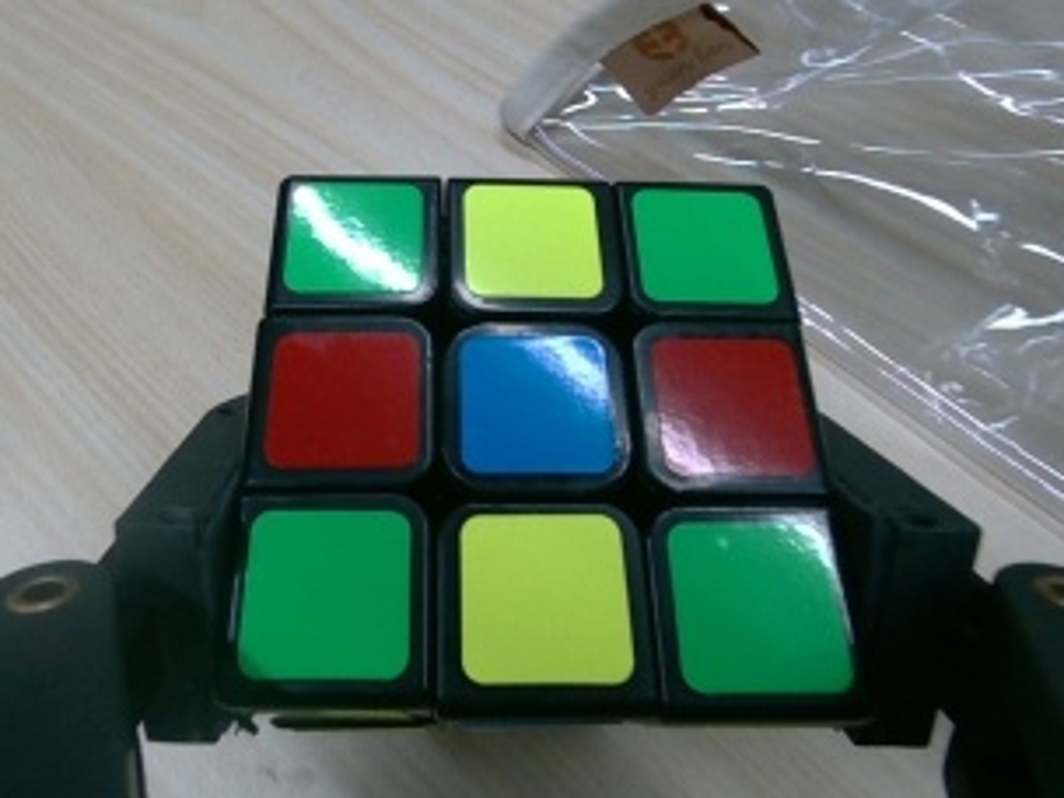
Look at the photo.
Before I do anything, I need to know how wide the colour-tiled puzzle cube @ (537, 435) is.
a. 9 cm b. 5 cm
b.
Which lies at the greater depth: the small brown tag @ (673, 54) or the colour-tiled puzzle cube @ (537, 435)?
a. the small brown tag b. the colour-tiled puzzle cube
a.
Okay, and how long is the small brown tag @ (673, 54), in cm? No need to be exact.
3 cm
